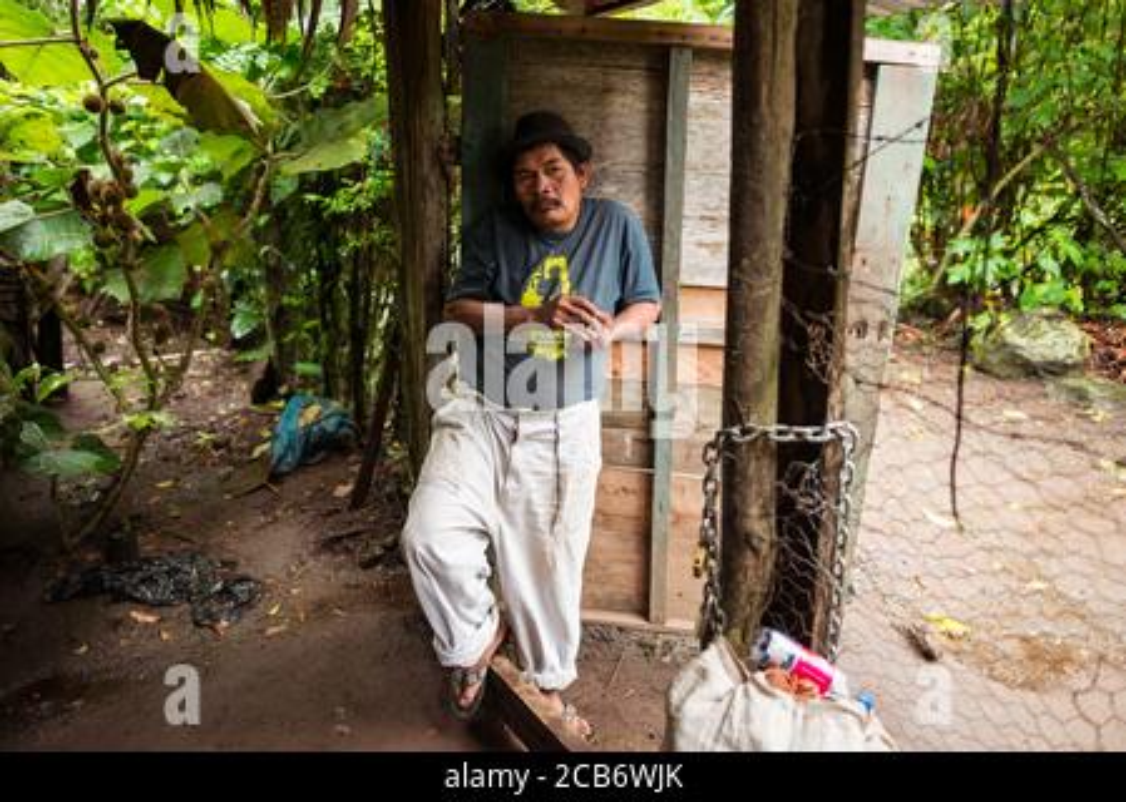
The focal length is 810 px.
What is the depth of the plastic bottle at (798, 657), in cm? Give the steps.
Edge pixels: (752, 646), (847, 686)
Physical span ≈ 20.1 cm
Span in pixels = √((847 − 752)² + (686 − 646)²) = 103 px
Distance = focal length × physical span ÷ span in pixels = 810 × 20.1 ÷ 103 = 158.1 cm
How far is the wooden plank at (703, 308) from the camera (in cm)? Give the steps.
Edge pixels: (679, 306), (726, 306)
Physical span ≈ 17.3 cm
Span in pixels = 726 − 679 = 47 px
Distance = focal length × physical span ÷ span in pixels = 810 × 17.3 ÷ 47 = 298.1 cm
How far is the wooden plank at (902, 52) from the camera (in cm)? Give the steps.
Edge pixels: (863, 50), (941, 56)
Physical span ≈ 25.7 cm
Span in pixels = √((941 − 863)² + (56 − 50)²) = 78 px
Distance = focal length × physical span ÷ span in pixels = 810 × 25.7 ÷ 78 = 266.9 cm
